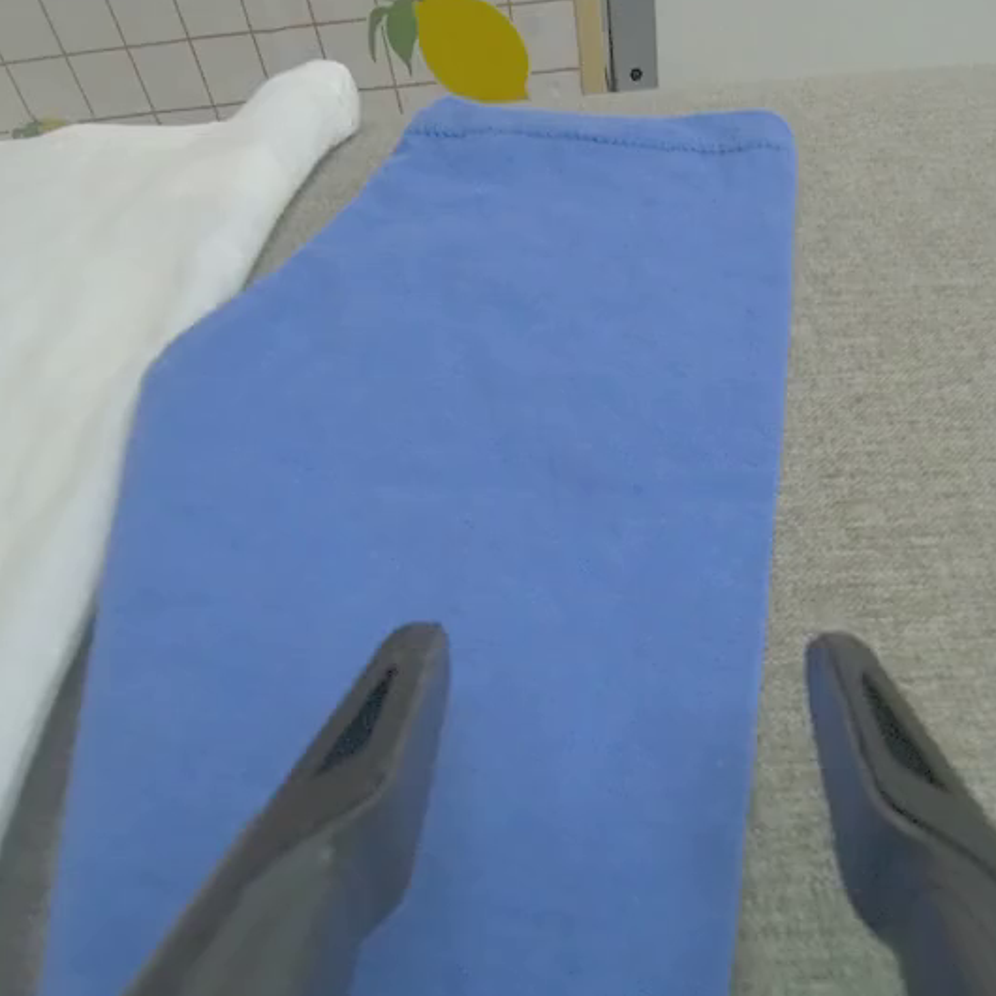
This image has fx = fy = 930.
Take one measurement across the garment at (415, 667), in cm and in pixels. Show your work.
Real span: about 9.1 cm
Edges: (97, 634), (754, 703)
Span in pixels = sqrt((754 - 97)^2 + (703 - 634)^2) = 661 px
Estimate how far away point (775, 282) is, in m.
0.180
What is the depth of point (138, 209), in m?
0.231
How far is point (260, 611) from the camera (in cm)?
13.1
